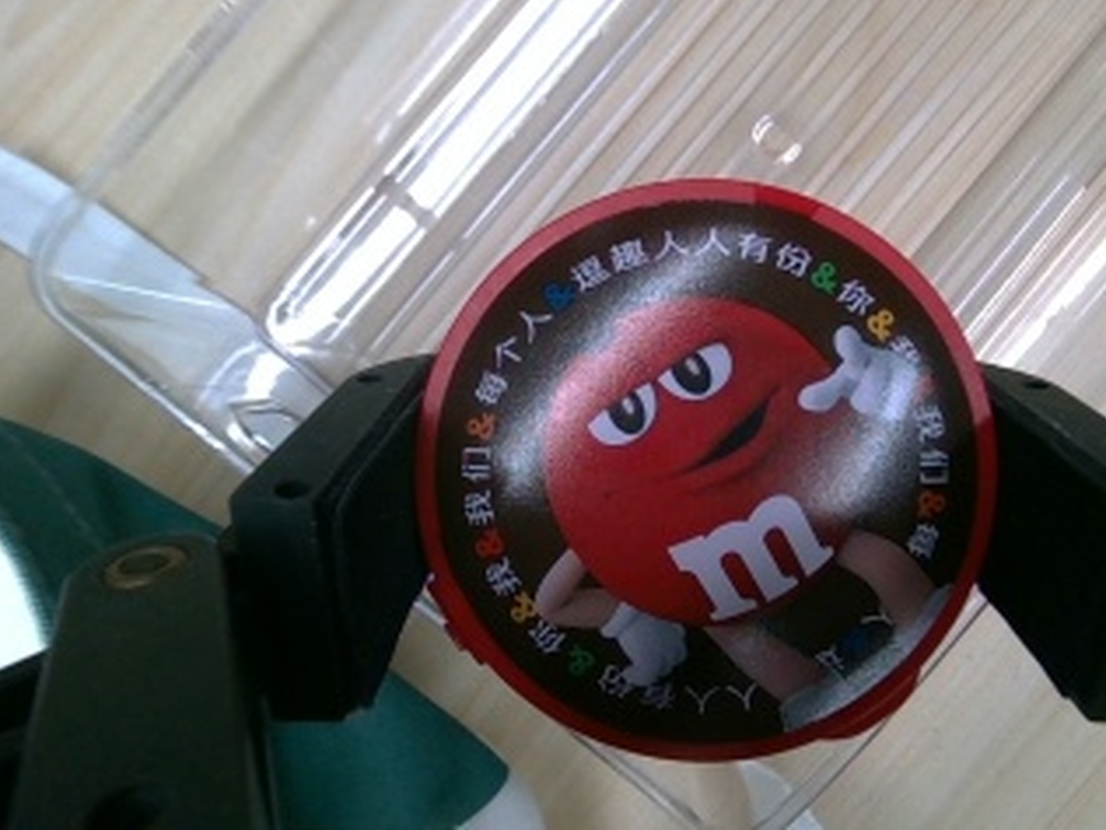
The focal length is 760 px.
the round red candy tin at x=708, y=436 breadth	5.7 cm
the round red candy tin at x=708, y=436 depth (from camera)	7.2 cm
